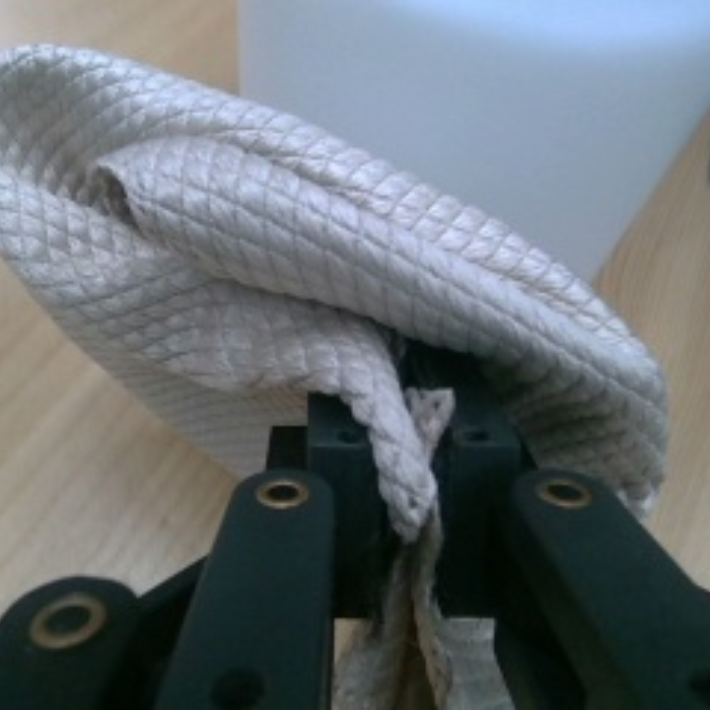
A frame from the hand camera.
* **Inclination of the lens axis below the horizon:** 58°
